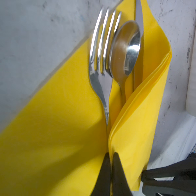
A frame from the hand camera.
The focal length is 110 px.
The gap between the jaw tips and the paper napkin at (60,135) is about 4.7 cm.
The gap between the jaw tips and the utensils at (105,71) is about 7.1 cm.
